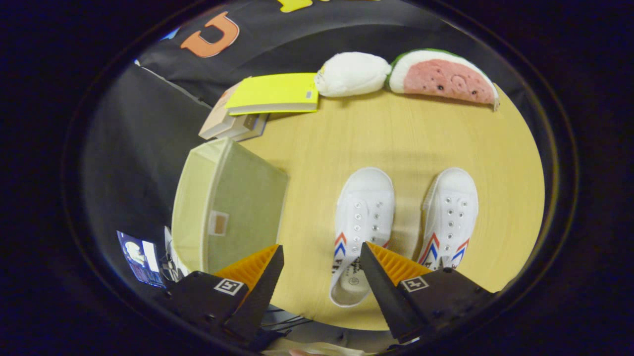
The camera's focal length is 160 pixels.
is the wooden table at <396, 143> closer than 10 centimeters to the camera No
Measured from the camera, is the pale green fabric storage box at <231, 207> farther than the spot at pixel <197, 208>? No
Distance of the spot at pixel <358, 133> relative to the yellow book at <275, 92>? Roughly 26.2 centimeters
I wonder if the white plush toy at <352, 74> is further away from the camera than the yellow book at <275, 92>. No
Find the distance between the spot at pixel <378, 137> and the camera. Roughly 28.9 centimeters
